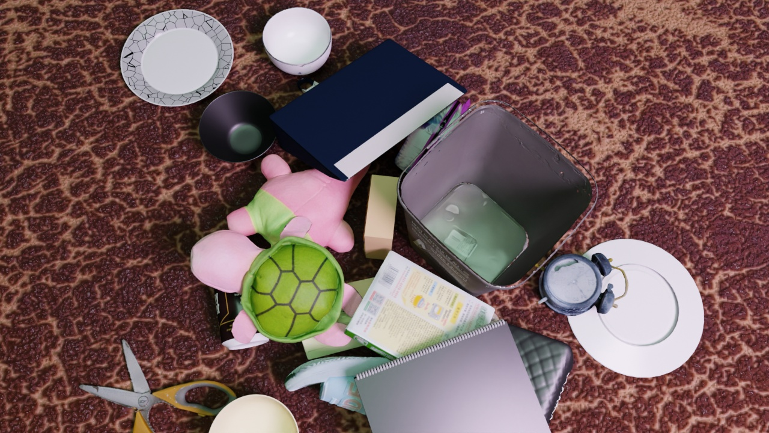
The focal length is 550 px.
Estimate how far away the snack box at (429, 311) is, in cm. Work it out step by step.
Opposite edges: (383, 261), (491, 321)
True span ≈ 16.6 cm
Apparent span = √((491 − 383)² + (321 − 261)²) = 124 px
Distance from the camera = focal length × true span / apparent span = 550 × 16.6 / 124 = 73.6 cm
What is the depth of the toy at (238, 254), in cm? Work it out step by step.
Opposite edges: (206, 284), (350, 286)
True span ≈ 19.2 cm
Apparent span = √((350 − 206)² + (286 − 284)²) = 144 px
Distance from the camera = focal length × true span / apparent span = 550 × 19.2 / 144 = 73.3 cm
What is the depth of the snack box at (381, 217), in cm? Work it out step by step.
Opposite edges: (385, 175), (375, 259)
True span ≈ 12.2 cm
Apparent span = √((385 − 375)² + (259 − 175)²) = 85 px
Distance from the camera = focal length × true span / apparent span = 550 × 12.2 / 85 = 78.9 cm
